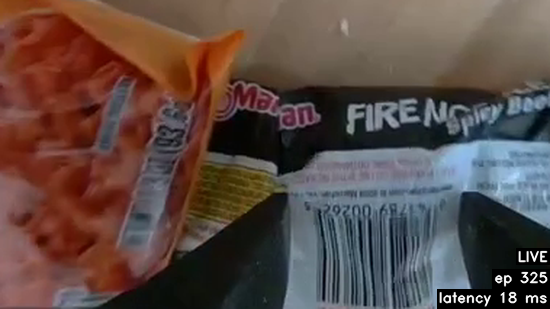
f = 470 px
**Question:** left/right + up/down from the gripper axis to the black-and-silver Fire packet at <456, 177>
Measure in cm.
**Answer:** right by 1.6 centimeters and up by 0.9 centimeters

